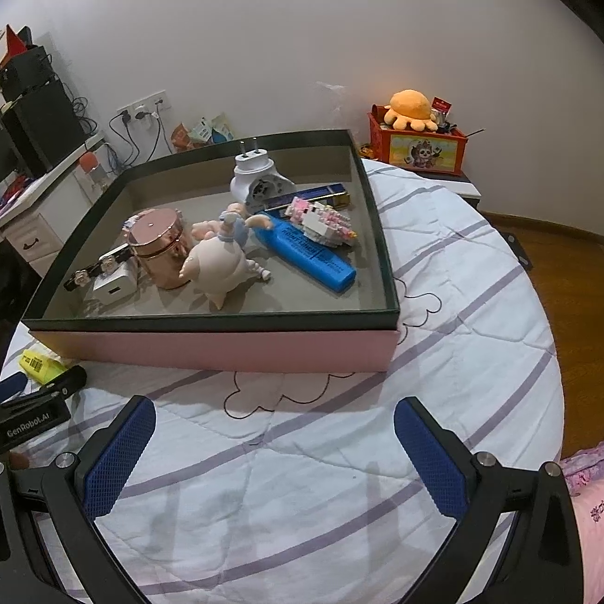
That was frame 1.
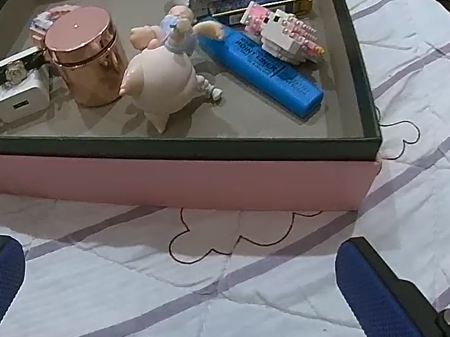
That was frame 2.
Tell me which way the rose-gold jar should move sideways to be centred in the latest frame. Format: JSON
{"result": "right"}
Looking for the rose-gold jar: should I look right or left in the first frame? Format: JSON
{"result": "left"}
